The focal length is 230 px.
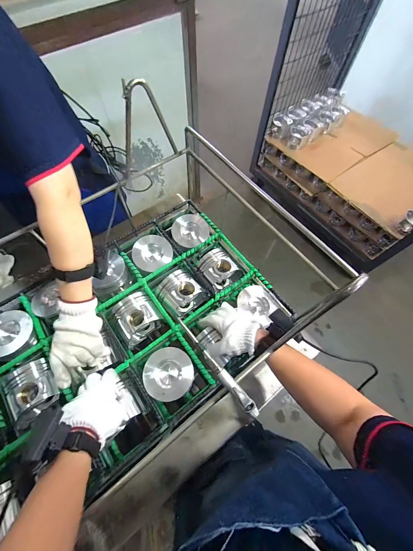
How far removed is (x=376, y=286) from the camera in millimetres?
1362

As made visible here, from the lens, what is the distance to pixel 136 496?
46.5 centimetres

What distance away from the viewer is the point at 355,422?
33.4cm

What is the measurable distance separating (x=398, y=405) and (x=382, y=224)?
3.005ft

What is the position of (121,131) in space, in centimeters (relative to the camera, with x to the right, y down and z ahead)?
(-40.1, -68.0, 108.0)

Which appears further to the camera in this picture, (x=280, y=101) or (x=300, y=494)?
(x=280, y=101)

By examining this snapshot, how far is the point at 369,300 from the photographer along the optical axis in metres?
1.40

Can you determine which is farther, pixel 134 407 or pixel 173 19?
pixel 173 19

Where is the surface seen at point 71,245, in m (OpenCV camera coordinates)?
(-0.244, -0.055, 0.413)

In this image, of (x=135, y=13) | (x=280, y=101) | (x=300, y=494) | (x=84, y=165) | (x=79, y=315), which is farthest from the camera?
(x=280, y=101)

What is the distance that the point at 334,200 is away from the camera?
4.242ft

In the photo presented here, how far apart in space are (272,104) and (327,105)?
1.488ft

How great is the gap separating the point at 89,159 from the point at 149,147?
0.61 meters

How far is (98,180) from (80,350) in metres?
0.48

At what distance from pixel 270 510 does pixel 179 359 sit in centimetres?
35.5

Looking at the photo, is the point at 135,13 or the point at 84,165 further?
the point at 135,13

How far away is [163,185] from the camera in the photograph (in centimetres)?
136.6

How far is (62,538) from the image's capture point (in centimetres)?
26.1

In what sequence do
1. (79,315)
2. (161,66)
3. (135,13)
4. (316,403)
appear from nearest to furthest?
1. (316,403)
2. (79,315)
3. (135,13)
4. (161,66)

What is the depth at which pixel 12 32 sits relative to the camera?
0.41m

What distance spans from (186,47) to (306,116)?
2.821 ft

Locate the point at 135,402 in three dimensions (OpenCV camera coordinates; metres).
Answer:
(-0.154, 0.274, 0.496)

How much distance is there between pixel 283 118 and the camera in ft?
4.45
